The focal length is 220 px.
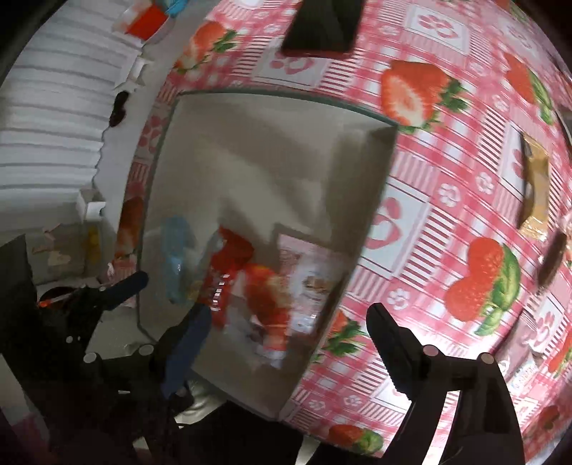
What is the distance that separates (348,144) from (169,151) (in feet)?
0.589

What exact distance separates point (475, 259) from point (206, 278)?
242 millimetres

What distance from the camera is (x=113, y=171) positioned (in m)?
1.154

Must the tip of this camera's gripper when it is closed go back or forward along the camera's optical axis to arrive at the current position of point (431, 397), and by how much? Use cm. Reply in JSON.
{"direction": "back", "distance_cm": 8.0}

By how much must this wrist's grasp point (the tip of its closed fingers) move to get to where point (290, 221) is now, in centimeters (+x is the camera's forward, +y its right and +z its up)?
(5.3, 0.2, 5.5)

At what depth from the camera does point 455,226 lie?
0.141m

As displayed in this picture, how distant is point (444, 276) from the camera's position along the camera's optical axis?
148 mm

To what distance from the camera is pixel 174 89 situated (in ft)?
0.605

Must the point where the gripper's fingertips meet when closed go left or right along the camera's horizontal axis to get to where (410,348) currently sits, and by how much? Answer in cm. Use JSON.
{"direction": "right", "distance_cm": 5.0}

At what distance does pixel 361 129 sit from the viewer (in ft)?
0.499

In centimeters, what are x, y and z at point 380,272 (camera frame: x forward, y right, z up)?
(16.7, 7.5, -2.2)

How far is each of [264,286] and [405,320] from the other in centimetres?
12.4

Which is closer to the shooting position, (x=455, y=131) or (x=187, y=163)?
(x=455, y=131)

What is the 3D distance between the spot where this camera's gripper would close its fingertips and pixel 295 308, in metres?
0.038

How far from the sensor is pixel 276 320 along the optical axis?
0.544ft

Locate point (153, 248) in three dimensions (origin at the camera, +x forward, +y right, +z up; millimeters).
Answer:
(228, -158, -4)

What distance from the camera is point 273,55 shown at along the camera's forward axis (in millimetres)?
170

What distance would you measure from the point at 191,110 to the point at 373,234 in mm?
225

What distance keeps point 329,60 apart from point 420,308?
0.790ft

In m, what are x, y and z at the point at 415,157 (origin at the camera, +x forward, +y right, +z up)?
(0.146, 0.103, 0.070)

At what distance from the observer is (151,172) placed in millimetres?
188

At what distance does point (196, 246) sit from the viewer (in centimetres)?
21.7

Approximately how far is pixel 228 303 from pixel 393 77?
10.22 inches

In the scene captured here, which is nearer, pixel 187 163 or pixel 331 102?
pixel 331 102

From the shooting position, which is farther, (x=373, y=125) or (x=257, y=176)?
(x=257, y=176)
